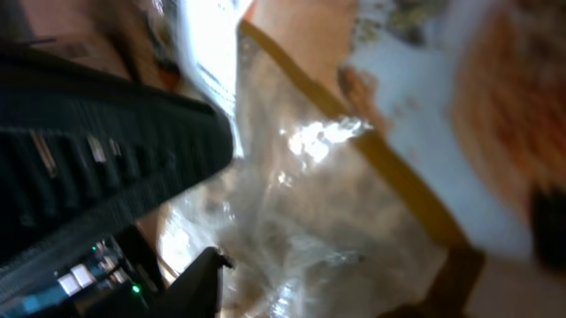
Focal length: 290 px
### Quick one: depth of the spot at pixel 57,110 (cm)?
Its depth is about 6.0 centimetres.

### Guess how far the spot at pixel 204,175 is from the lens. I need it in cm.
Around 8.6 centimetres.

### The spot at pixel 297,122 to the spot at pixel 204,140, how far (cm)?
I get 2.9 centimetres.

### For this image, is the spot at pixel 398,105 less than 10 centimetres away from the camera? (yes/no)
yes

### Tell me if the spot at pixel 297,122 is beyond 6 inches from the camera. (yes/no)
no

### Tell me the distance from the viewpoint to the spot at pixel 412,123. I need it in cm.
6.5 centimetres, roughly.

